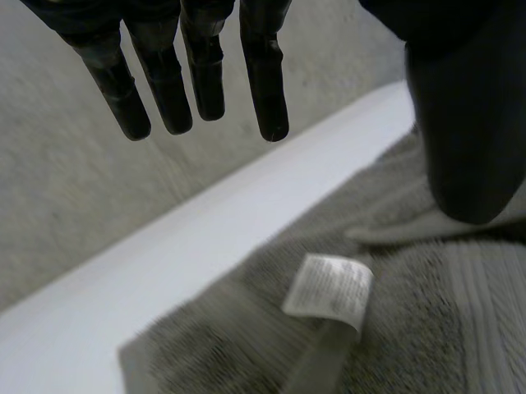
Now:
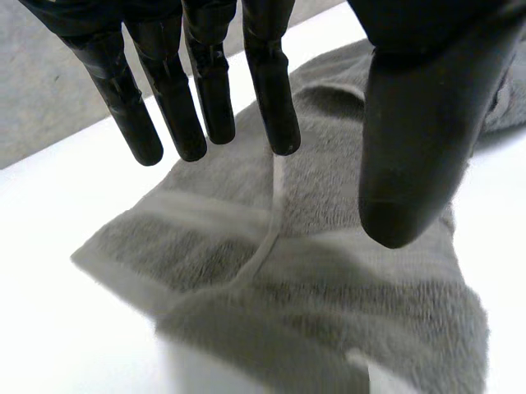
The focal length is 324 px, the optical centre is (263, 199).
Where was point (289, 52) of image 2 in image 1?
[292, 156]
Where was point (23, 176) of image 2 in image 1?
out of view
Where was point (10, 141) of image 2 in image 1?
out of view
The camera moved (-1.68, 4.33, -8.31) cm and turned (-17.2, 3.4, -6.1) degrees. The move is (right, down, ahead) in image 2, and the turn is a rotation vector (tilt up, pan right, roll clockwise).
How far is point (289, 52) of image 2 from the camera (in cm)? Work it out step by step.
Same point in image 1: (292, 156)
Lens distortion: small
Without the rotation = (292, 156) rotated by (17.2, -3.4, 6.1) degrees = (285, 53)
Disparity in x = 285 - 289 = -4 px, too small to triangulate
Depth ~ 68.1 cm
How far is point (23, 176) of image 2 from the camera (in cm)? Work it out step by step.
Same point in image 1: out of view, so can't triangulate
Depth ~ 50.9 cm
